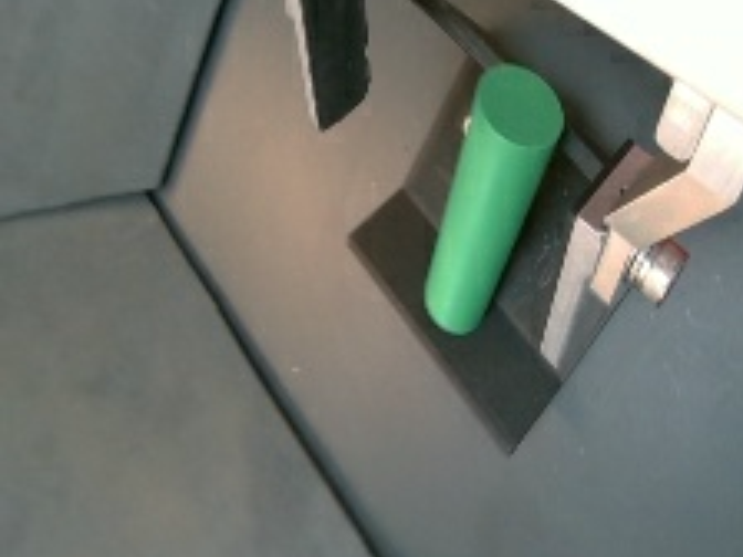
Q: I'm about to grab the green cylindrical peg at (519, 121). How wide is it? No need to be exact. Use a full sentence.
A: Width-wise, the green cylindrical peg at (519, 121) comes in at 3 cm.
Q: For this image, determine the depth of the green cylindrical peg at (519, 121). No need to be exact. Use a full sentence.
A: The z-distance from the camera to the green cylindrical peg at (519, 121) is 18 cm.
